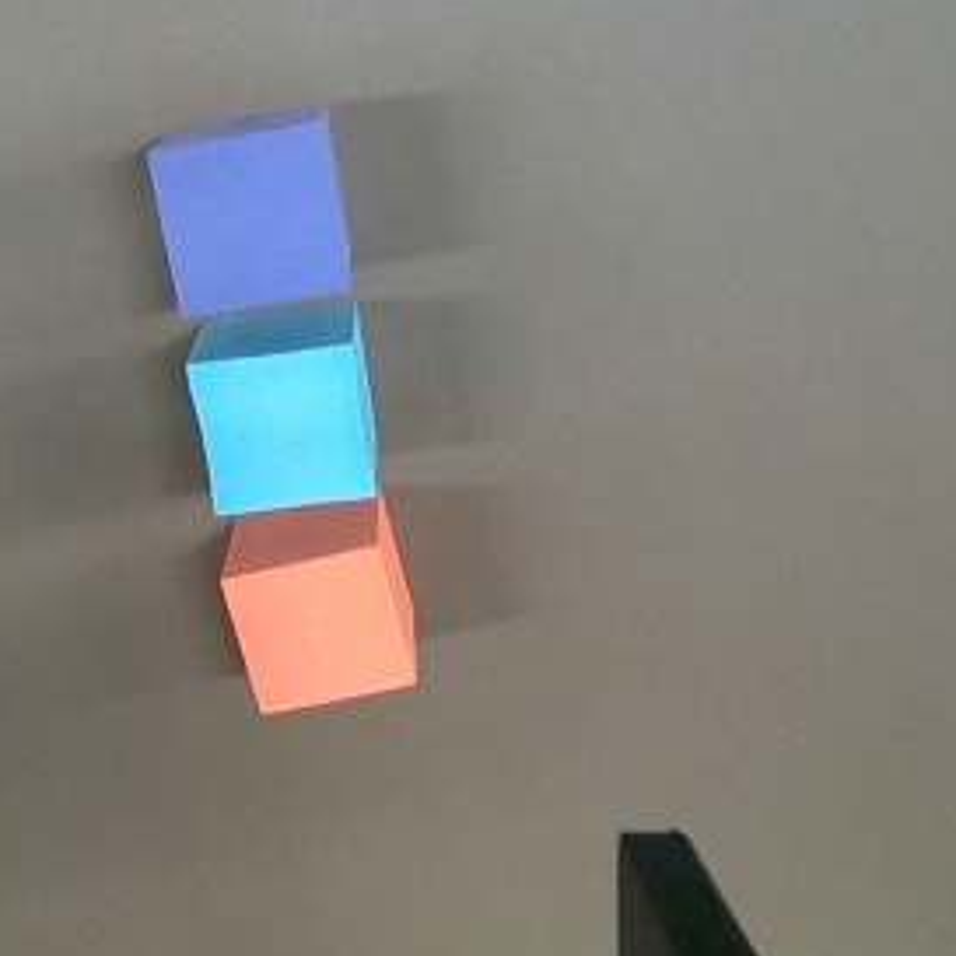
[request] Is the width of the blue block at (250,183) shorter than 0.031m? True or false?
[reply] false
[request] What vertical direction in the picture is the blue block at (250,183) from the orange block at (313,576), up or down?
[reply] up
